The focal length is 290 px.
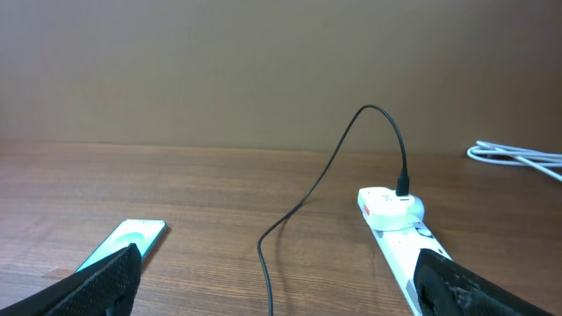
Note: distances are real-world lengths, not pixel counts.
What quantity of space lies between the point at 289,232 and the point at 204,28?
43.2 centimetres

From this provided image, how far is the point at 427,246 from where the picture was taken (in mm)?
332

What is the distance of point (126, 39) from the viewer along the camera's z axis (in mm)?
594

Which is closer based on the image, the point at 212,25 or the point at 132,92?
the point at 212,25

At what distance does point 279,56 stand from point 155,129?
341 mm

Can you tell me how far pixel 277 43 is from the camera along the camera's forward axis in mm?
562

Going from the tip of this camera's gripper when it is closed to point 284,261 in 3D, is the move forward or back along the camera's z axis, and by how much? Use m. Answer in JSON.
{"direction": "forward", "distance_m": 0.251}

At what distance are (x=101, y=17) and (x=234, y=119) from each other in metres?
0.342

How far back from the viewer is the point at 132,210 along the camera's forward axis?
0.447m

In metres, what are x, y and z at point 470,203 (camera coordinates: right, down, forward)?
(0.307, 0.074, 0.452)

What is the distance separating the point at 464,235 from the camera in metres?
0.383

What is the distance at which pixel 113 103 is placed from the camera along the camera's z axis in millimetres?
660

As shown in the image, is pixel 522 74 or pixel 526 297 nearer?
pixel 526 297

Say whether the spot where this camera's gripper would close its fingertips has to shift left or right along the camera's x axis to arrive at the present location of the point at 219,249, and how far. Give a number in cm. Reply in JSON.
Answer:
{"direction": "left", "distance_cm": 7.5}

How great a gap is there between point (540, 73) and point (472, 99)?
0.381ft

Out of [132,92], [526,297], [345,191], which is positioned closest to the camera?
[526,297]

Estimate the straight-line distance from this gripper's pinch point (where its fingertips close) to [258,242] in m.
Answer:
0.291

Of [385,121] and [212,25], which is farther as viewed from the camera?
[385,121]

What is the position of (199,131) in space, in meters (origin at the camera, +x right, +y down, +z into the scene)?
(-0.183, -0.060, 0.666)

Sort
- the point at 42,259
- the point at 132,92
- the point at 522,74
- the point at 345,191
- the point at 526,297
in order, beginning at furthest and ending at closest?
the point at 132,92 > the point at 522,74 > the point at 345,191 > the point at 42,259 > the point at 526,297

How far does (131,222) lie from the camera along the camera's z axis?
1.329ft

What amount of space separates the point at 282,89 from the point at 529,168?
0.514m

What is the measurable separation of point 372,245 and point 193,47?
501 millimetres

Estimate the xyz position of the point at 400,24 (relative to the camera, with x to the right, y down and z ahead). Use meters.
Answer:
(0.226, -0.245, 0.521)

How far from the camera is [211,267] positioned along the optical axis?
33.9 centimetres

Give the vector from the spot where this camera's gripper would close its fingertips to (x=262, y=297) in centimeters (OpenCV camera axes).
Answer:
(-1.7, 11.3, 20.5)

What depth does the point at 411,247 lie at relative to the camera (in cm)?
32.8
